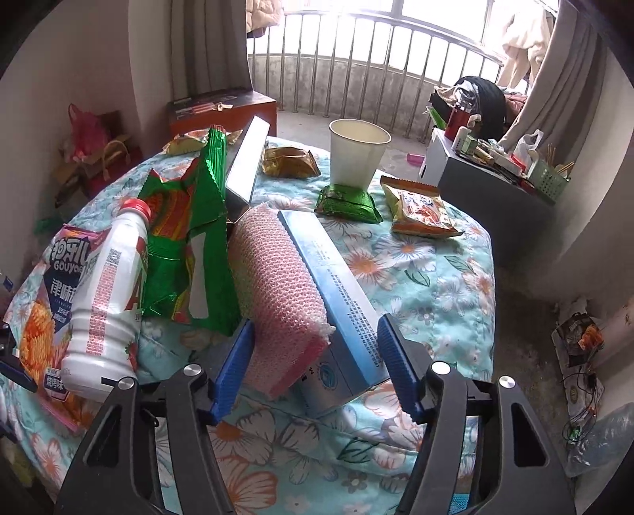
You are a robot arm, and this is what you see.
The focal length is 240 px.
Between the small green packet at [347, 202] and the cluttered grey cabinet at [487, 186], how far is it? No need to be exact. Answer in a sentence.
The cluttered grey cabinet at [487, 186] and the small green packet at [347, 202] sit about 77 centimetres from each other.
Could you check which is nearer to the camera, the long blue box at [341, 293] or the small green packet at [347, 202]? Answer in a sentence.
For the long blue box at [341, 293] versus the small green packet at [347, 202], closer to the camera is the long blue box.
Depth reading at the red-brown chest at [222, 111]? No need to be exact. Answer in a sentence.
Seen from the camera, the red-brown chest at [222, 111] lies at a depth of 75 centimetres.
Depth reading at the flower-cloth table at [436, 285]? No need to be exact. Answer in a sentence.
From the viewpoint of this photo, the flower-cloth table at [436, 285] is 22 centimetres away.
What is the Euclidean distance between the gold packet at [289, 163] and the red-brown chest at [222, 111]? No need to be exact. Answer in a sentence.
distance from the gold packet at [289, 163] to the red-brown chest at [222, 111] is roughly 69 centimetres
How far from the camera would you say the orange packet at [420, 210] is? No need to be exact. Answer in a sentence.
From the viewpoint of this photo, the orange packet at [420, 210] is 28 centimetres away.
